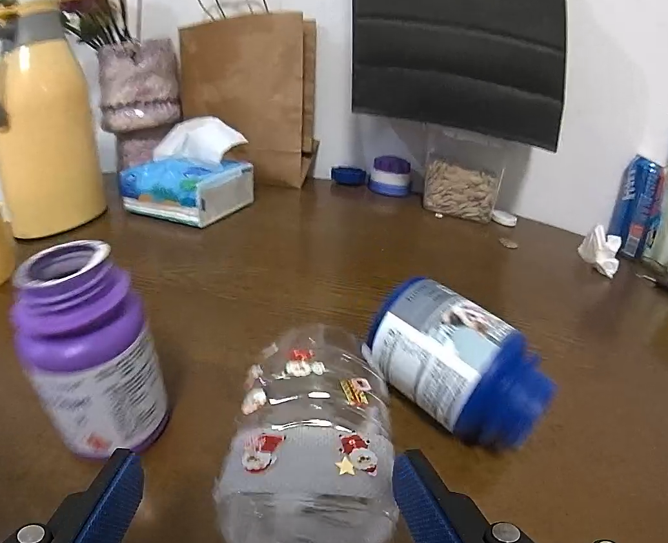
For this image, determine the depth of pixel (88, 446). Answer: around 14.6 cm
How far off is pixel (88, 446) from pixel (49, 427)? Answer: around 5.0 cm
What's the distance from my viewpoint to pixel (537, 489)? Answer: around 16.8 cm
Estimate the distance between the camera and pixel (106, 294). Answer: around 13.9 cm
